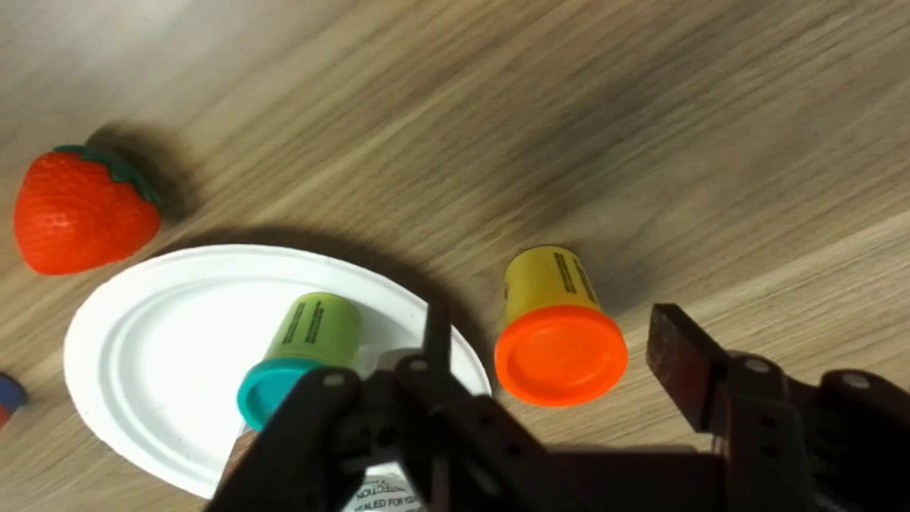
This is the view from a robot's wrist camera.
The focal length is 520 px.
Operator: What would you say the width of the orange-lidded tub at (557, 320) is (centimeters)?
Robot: 4.3 cm, roughly.
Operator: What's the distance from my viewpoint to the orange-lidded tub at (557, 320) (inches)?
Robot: The camera is 7.5 in from the orange-lidded tub at (557, 320).
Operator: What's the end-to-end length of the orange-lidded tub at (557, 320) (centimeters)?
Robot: About 6.8 cm.
